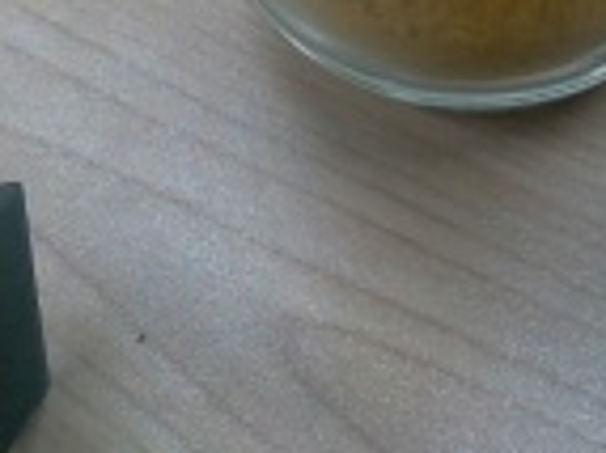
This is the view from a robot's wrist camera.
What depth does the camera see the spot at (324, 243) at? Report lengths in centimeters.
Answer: About 10.2cm
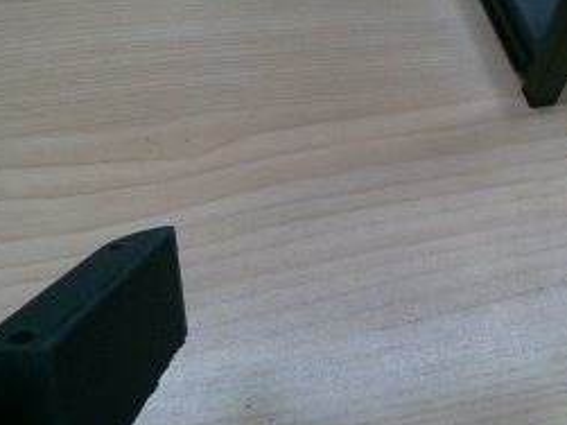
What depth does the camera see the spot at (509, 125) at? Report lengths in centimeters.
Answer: About 20.6cm
